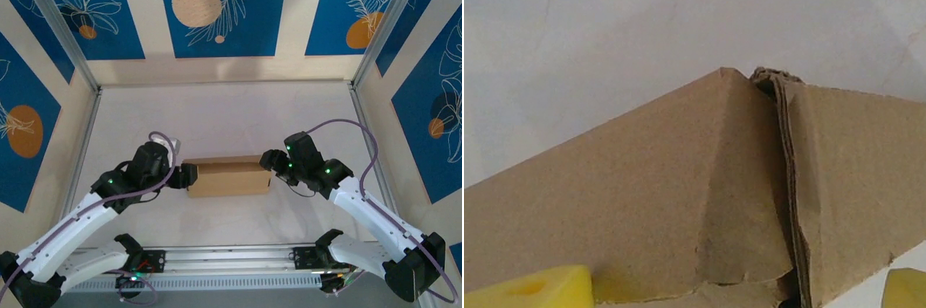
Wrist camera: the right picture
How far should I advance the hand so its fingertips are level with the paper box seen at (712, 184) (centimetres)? 1.1cm
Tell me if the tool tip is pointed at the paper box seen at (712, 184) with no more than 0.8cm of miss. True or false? false
